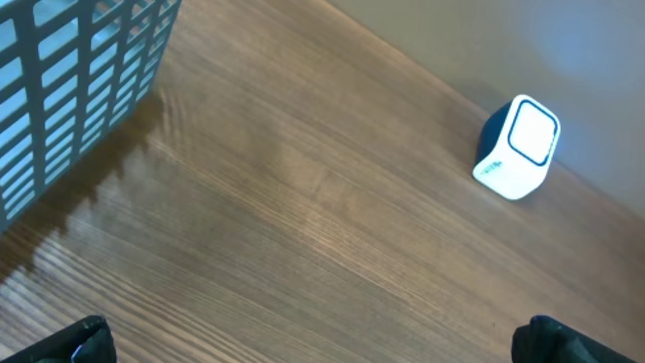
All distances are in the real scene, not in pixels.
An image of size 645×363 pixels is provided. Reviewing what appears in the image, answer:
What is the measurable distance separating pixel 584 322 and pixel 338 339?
1.267 feet

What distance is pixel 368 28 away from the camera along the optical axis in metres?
0.678

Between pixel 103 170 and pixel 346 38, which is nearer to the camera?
pixel 103 170

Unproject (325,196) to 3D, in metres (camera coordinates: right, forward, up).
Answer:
(0.003, 0.496, -0.017)

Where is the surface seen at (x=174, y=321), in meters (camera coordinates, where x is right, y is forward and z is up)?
(-0.128, 0.368, -0.121)

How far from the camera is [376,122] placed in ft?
1.933

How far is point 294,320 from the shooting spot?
0.414 meters

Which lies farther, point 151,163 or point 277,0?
point 277,0

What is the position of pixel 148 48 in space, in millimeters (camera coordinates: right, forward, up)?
(-135, 332, 103)

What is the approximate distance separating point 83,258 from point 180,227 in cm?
8.4

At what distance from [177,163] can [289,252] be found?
0.482 feet

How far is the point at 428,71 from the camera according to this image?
2.276 feet

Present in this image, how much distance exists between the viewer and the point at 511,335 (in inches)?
20.42

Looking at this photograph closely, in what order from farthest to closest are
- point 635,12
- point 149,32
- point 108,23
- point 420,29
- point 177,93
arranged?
1. point 420,29
2. point 635,12
3. point 177,93
4. point 149,32
5. point 108,23

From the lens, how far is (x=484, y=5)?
59.3 centimetres

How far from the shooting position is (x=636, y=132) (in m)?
0.654

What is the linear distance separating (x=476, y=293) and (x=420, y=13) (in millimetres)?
404

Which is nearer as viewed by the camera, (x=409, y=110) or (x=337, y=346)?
(x=337, y=346)

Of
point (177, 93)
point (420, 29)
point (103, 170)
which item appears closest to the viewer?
point (103, 170)

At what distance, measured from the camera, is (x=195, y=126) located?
0.465 m

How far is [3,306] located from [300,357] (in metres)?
0.246

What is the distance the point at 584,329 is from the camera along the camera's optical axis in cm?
57.9

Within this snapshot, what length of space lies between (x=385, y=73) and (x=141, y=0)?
1.417 ft
